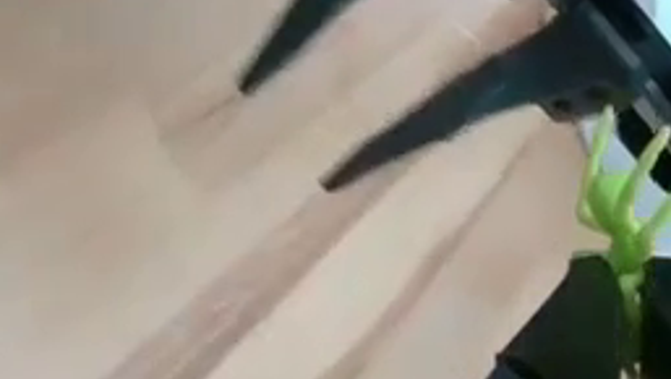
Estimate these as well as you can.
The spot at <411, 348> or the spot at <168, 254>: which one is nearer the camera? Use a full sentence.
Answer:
Of the spot at <411, 348> and the spot at <168, 254>, nearest the camera position is the spot at <168, 254>.
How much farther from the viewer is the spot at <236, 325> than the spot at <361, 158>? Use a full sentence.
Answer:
Relative to the spot at <361, 158>, the spot at <236, 325> is further back by 10.1 centimeters.
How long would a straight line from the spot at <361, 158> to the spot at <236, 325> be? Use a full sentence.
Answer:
distance from the spot at <361, 158> to the spot at <236, 325> is roughly 12.4 centimeters
